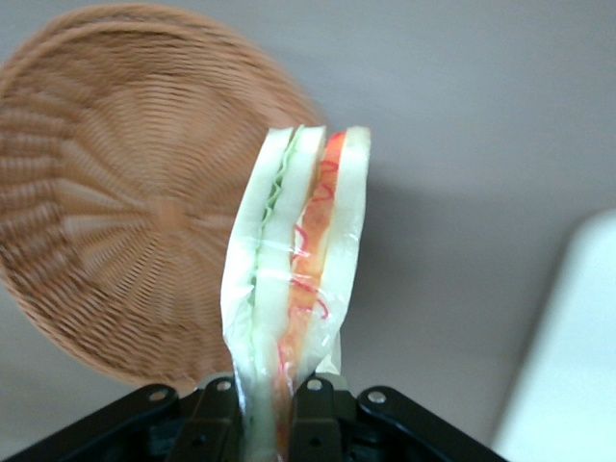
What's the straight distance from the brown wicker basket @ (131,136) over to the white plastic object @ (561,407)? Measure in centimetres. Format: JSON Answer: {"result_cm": 44}
